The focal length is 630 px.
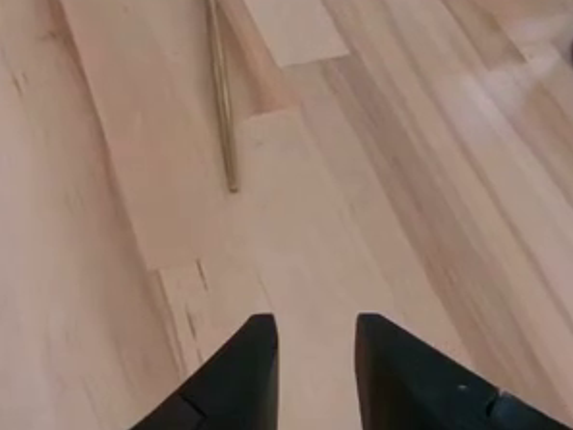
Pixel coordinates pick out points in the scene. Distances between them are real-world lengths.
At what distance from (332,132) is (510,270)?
0.103 metres

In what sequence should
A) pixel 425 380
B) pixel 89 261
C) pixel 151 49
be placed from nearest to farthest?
pixel 425 380 < pixel 89 261 < pixel 151 49

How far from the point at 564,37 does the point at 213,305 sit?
10.33 inches

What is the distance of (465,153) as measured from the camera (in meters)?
0.309

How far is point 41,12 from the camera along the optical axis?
1.038 feet

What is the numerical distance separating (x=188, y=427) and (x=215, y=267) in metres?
0.191

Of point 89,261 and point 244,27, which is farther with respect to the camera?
point 244,27

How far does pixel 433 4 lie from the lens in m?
0.365

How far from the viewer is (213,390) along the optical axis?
7.4 cm

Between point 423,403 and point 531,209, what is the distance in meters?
0.240

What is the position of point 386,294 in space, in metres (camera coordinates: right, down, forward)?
(0.041, 0.033, 0.261)

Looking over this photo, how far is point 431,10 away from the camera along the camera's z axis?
36.2 centimetres

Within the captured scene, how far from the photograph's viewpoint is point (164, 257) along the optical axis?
25.4cm

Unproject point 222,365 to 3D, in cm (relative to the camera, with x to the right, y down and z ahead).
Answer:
(-0.9, 2.0, 8.3)

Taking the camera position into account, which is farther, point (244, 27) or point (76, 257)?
point (244, 27)

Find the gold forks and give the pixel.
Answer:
(213,35)

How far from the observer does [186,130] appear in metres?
0.291

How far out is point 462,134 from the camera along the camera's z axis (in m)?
0.315
